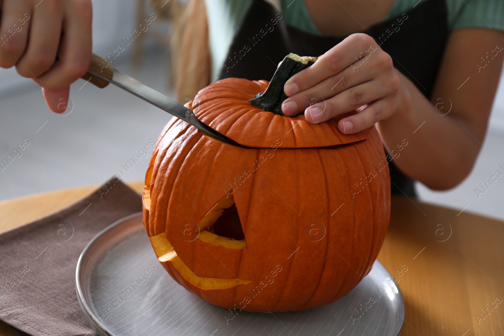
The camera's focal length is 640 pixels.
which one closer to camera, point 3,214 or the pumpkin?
The pumpkin
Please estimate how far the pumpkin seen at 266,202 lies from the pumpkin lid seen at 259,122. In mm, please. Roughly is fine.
74 millimeters
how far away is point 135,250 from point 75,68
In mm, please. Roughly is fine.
218 millimeters
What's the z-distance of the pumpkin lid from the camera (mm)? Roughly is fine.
590 millimeters
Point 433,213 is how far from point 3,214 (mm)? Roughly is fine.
547 millimeters
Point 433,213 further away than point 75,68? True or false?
True
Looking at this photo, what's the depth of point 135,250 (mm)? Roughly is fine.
704 millimeters
